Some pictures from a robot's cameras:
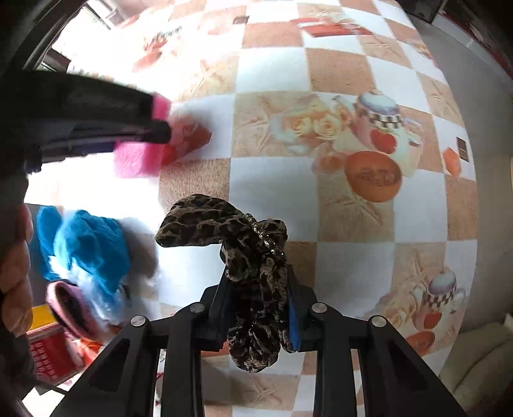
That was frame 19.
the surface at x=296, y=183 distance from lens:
0.141 metres
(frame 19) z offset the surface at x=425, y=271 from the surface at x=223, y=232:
0.025 metres
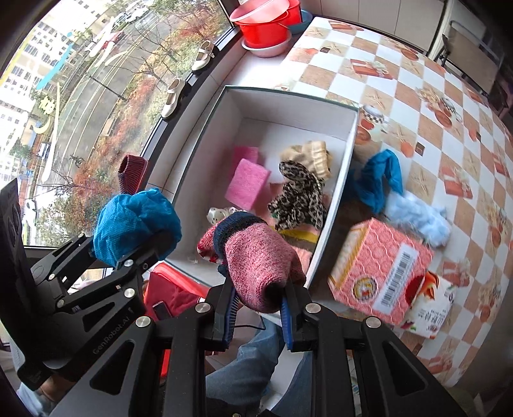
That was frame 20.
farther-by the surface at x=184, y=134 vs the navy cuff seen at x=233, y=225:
0.909 metres
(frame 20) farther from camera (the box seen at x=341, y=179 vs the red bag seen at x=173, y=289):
the red bag
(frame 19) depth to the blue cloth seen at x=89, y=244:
0.112 metres
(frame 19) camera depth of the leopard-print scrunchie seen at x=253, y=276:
0.099 metres
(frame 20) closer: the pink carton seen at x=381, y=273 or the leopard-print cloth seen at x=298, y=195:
the pink carton
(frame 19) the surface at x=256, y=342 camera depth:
0.088 metres
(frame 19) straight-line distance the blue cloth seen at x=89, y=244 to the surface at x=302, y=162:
0.178 metres
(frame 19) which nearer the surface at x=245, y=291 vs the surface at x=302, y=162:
the surface at x=245, y=291
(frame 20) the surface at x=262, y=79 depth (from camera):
0.979 metres
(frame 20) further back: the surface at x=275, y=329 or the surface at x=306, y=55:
the surface at x=275, y=329
